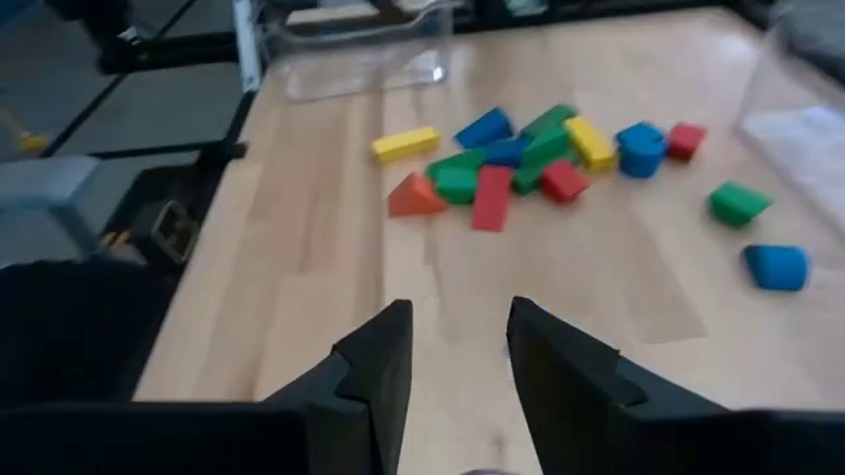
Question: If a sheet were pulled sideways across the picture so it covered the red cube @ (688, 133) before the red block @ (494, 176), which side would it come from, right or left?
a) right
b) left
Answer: a)

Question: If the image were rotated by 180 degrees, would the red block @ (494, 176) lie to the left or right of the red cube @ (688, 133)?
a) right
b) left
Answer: a)

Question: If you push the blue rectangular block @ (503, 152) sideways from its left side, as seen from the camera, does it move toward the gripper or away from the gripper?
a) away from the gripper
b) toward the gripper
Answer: a)

